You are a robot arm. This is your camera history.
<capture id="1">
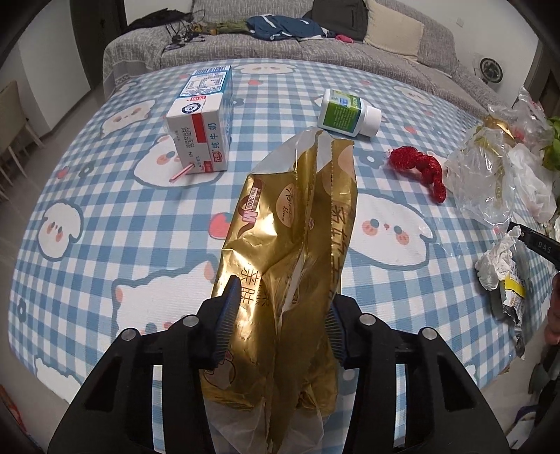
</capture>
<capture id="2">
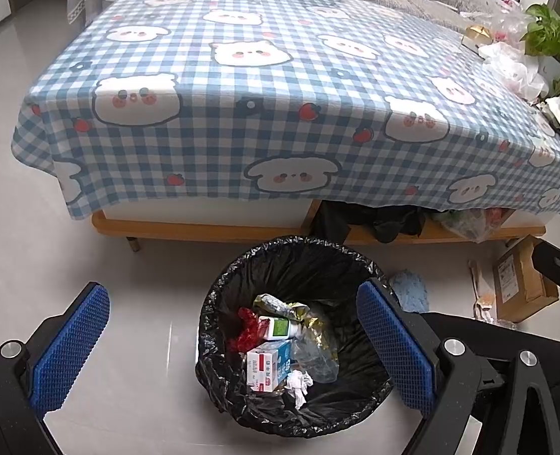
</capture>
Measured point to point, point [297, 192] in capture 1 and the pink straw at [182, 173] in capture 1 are 4.3 in apart.
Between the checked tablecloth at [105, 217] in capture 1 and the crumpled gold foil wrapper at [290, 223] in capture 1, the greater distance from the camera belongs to the checked tablecloth.
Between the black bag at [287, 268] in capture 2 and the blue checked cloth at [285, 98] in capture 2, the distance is 10.8 in.
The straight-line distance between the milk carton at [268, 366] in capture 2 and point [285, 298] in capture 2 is 6.0 in.
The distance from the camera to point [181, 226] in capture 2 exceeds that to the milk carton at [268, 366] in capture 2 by 4.4 in.
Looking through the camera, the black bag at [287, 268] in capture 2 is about 19.4 in away.
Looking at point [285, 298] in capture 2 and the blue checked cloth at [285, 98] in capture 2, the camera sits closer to the blue checked cloth at [285, 98] in capture 2.
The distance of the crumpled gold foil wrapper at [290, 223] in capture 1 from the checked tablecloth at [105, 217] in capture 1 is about 6.8 in.
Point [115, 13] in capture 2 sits 16.4 in from the camera.
